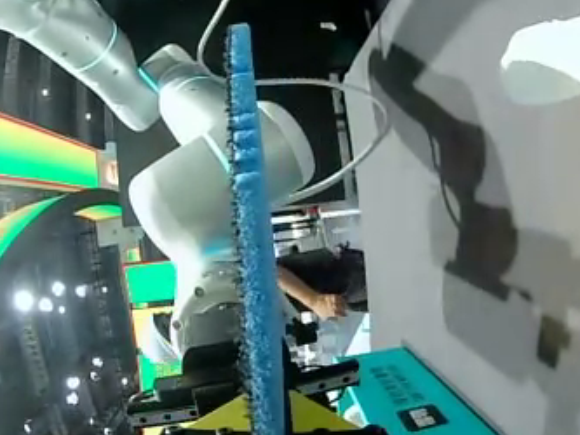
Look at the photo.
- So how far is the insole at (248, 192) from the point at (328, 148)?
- They're about 242 cm apart.
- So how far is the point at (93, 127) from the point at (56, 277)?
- They're about 286 cm apart.
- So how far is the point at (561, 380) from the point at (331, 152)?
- They're about 230 cm apart.
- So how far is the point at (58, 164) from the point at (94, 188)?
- They're about 97 cm apart.
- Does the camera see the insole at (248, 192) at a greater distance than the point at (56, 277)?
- no
